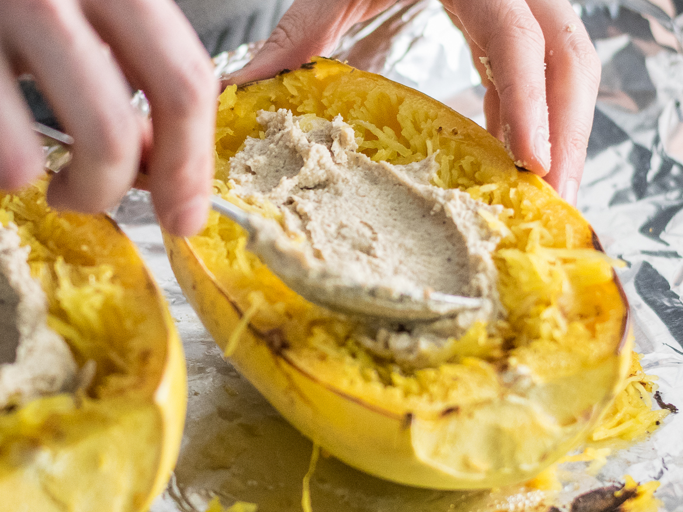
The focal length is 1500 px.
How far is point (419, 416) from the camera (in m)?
0.44
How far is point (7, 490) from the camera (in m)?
0.42
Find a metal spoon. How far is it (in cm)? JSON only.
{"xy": [319, 280], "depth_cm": 45.4}
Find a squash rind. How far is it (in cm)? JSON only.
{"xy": [401, 429], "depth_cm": 44.0}
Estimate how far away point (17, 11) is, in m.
0.38
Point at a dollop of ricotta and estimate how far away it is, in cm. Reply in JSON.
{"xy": [369, 224], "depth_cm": 49.6}
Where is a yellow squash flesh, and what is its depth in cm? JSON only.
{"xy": [478, 371], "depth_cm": 45.6}
